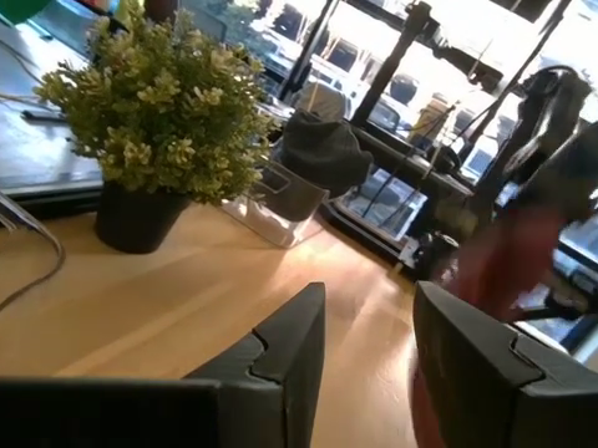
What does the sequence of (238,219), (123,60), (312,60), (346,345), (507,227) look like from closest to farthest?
(123,60) < (507,227) < (346,345) < (238,219) < (312,60)

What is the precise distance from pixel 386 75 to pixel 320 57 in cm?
221.2

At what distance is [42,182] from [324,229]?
0.46 m

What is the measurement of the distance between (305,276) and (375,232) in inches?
13.04

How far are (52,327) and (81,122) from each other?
151mm

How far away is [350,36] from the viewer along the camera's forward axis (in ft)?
10.21

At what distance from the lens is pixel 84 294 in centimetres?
32.5

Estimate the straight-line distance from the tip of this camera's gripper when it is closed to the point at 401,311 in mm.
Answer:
519

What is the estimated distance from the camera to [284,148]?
61.3 cm

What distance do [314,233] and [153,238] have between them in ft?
1.12

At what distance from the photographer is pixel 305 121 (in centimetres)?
63.4

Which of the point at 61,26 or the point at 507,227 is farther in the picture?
the point at 61,26

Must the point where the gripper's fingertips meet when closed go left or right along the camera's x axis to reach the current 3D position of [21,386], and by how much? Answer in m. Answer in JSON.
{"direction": "left", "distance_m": 0.041}

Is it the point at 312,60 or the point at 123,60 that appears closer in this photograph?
the point at 123,60

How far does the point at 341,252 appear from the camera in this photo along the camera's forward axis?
27.34 inches

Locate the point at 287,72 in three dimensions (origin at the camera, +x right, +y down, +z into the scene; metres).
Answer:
(-0.091, -1.223, 3.276)

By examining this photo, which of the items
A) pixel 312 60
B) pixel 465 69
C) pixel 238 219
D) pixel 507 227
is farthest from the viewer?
pixel 312 60

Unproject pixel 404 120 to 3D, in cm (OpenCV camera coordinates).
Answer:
(32.6, -32.1, 122.9)

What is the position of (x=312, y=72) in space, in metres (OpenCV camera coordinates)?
(0.110, -1.223, 3.265)

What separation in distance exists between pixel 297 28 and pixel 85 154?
327.0 centimetres

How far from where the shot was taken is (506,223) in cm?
37.5

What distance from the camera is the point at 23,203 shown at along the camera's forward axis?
369 millimetres

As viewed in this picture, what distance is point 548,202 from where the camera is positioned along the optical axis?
0.36 m

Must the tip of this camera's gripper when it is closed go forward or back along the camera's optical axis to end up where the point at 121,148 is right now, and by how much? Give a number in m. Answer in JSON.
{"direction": "forward", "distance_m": 0.197}

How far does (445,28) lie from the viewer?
1.17 m

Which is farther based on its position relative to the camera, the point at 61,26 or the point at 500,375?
the point at 61,26

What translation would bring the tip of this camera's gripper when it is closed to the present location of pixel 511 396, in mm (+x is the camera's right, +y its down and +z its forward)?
(15, 5, -52)
